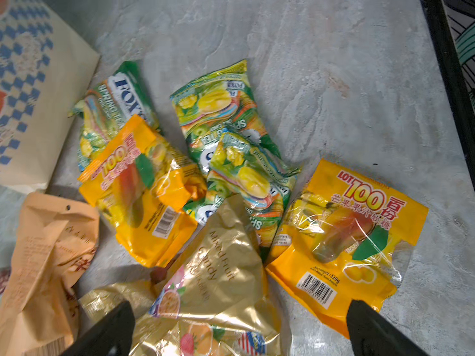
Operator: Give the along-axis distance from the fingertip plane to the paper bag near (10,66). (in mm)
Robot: 236 mm
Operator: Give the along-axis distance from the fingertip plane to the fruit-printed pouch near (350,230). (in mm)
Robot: 144 mm
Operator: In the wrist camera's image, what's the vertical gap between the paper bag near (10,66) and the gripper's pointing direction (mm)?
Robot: 94 mm up
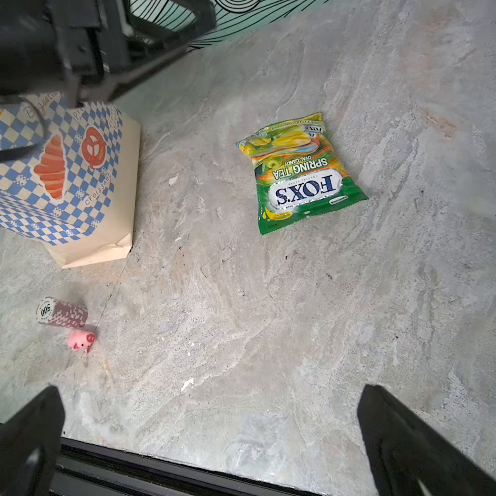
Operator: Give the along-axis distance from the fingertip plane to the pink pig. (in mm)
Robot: 290 mm
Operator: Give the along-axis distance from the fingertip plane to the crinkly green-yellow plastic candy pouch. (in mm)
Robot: 319 mm
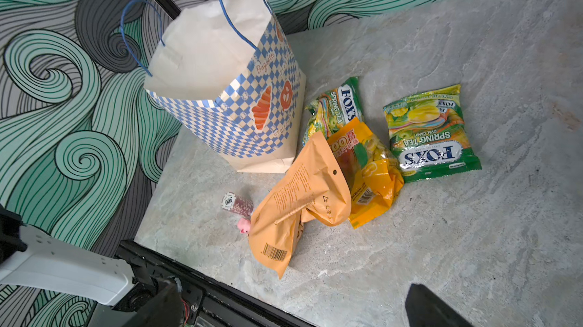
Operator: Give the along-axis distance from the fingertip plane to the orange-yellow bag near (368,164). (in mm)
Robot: 303 mm
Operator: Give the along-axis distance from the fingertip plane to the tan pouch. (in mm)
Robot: 274 mm
